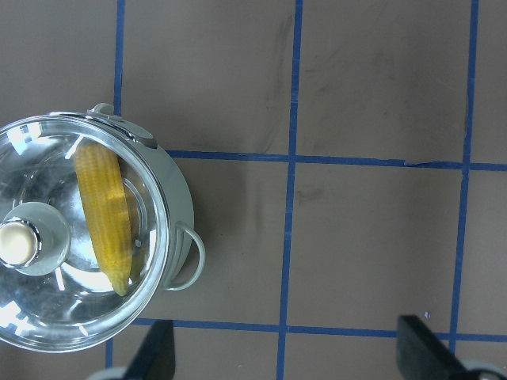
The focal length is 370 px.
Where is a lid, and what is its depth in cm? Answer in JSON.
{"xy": [47, 309], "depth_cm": 41.8}
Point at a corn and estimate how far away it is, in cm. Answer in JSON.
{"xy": [106, 214], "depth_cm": 41.6}
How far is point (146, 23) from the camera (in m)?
0.499
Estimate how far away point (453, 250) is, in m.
0.503
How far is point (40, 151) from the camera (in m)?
0.409
